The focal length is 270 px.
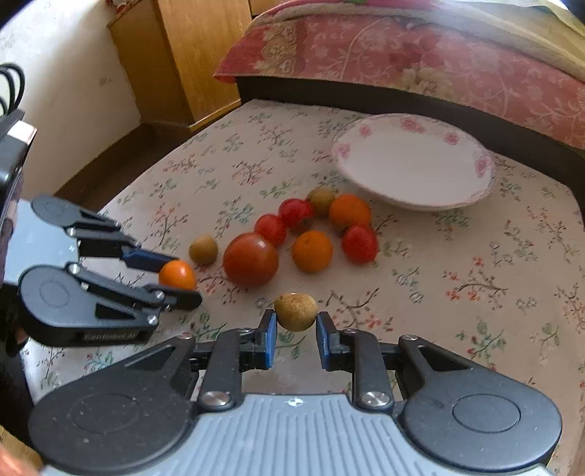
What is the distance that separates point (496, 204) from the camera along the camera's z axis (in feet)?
0.753

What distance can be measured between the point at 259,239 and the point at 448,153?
24.7 cm

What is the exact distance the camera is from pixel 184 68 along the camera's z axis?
643 mm

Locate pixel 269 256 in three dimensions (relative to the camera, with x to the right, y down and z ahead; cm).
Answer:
(-1.8, 0.1, 19.7)

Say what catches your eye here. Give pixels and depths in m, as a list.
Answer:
- small brown fruit (295,311): 0.139 m
- wooden cabinet (189,55): 0.627 m

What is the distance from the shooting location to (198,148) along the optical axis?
1.236 feet

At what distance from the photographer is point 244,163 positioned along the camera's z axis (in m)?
0.332

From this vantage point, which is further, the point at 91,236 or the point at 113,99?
the point at 113,99

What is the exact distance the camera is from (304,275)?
0.219 meters

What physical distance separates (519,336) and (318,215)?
0.675ft

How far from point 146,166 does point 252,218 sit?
0.930 m

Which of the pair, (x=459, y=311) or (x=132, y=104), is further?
(x=132, y=104)

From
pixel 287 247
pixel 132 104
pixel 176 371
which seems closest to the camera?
pixel 176 371

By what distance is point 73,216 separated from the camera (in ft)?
0.504

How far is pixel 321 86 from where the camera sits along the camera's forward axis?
38.4cm

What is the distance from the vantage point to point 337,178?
0.944 feet

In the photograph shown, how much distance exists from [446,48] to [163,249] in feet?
1.404

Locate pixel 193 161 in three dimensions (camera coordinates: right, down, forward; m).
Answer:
(-0.143, -0.132, 0.355)
